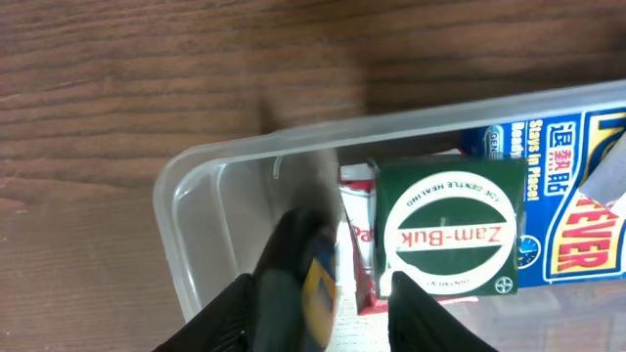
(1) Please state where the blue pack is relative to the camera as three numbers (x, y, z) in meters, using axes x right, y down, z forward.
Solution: [0.139, 0.040, 0.171]
